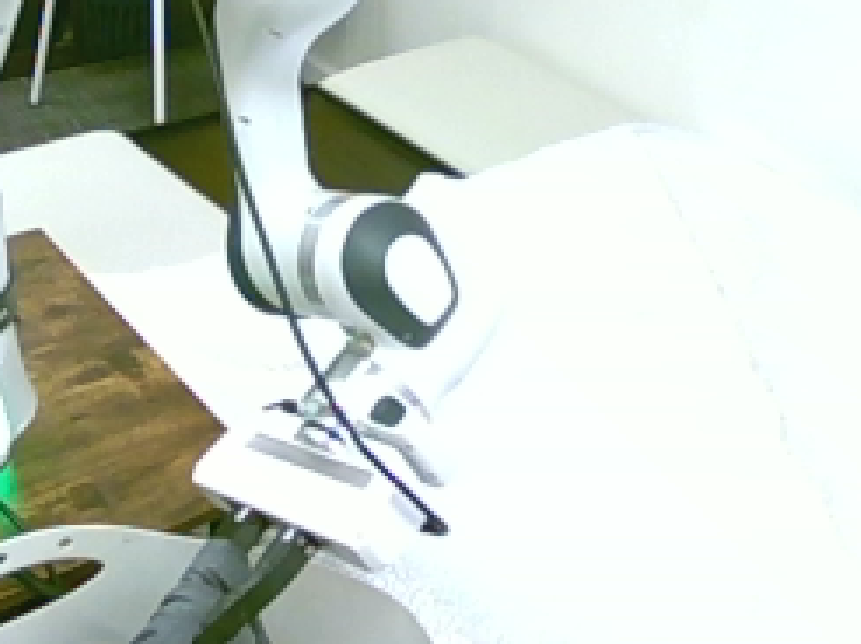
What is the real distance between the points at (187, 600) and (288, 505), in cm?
9.5
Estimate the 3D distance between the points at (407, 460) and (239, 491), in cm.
13.6
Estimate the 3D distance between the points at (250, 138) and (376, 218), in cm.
12.9
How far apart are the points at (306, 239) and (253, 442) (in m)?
0.169
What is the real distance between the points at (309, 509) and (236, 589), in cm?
7.2
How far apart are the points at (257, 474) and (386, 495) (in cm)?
13.0
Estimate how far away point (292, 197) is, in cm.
102.7
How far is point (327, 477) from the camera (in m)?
0.952
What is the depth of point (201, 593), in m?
0.956
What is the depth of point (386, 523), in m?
0.908
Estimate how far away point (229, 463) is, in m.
1.024
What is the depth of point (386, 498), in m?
0.908
